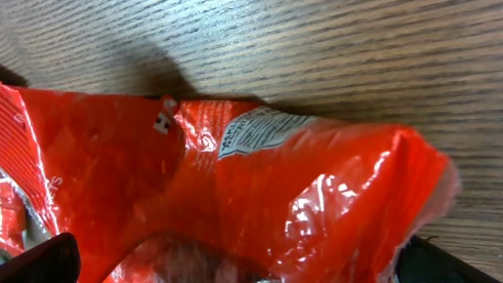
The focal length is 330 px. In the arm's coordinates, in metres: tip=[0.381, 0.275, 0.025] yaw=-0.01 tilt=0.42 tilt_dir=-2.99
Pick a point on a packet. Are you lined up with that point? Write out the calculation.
Packet: at (240, 207)
Where the gripper would land: (237, 250)
Gap right in the image ≈ -0.001 m
Gap up in the image ≈ 0.012 m
Image right, in the arm's axes = (cos(yaw), sin(yaw)) = (cos(-0.01), sin(-0.01)) = (1.000, -0.010)
Image up, in the arm's axes = (-sin(yaw), cos(yaw)) = (0.010, 1.000)
Move = gap right × image right + gap up × image up = -0.001 × (1.000, -0.010) + 0.012 × (0.010, 1.000) = (-0.001, 0.012) m
Target = tip + move = (0.381, 0.275) + (-0.001, 0.012) = (0.380, 0.287) m
Length of the move = √((-0.001)² + 0.012²) = 0.012 m
Lined up (within 0.02 m)? 0.012 < 0.02, so yes
